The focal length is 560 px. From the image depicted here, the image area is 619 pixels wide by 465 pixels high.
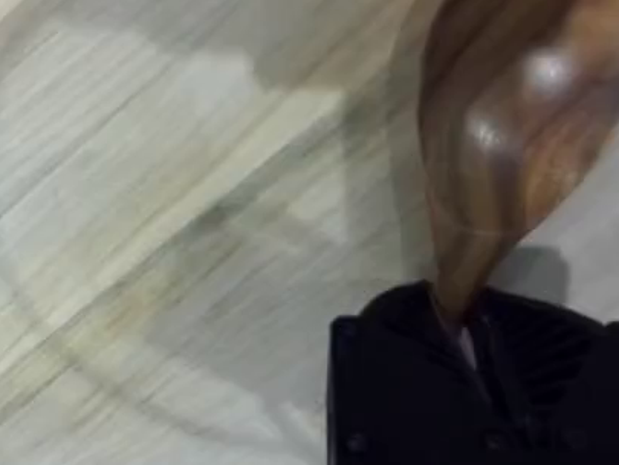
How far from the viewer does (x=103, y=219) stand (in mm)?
210

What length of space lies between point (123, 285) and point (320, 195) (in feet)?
0.28

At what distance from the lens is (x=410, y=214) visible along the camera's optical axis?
205mm

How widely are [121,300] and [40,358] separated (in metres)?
0.04

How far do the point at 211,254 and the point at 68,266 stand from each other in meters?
0.06

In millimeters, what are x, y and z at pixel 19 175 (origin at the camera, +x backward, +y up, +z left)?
(-206, 21, 106)

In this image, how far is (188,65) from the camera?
194mm

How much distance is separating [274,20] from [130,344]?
0.14 metres

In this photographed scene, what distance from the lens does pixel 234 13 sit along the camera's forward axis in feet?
0.62

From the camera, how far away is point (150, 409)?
0.759 ft

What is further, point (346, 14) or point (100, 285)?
point (100, 285)

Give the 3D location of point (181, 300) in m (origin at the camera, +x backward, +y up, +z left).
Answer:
(-0.217, -0.027, 0.050)

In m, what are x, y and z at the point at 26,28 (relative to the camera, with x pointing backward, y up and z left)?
(-0.193, 0.069, 0.095)

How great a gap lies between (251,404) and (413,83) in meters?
0.14

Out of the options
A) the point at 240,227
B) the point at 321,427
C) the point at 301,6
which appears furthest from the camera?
the point at 321,427

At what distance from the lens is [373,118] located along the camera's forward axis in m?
0.20

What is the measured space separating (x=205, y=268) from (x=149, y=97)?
2.56 inches

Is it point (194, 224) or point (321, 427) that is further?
point (321, 427)

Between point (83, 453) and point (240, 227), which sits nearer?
point (240, 227)

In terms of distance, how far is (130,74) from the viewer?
0.641 feet

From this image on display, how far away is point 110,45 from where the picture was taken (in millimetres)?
193

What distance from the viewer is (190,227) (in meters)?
0.21

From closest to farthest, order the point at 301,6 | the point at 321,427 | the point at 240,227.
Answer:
the point at 301,6, the point at 240,227, the point at 321,427
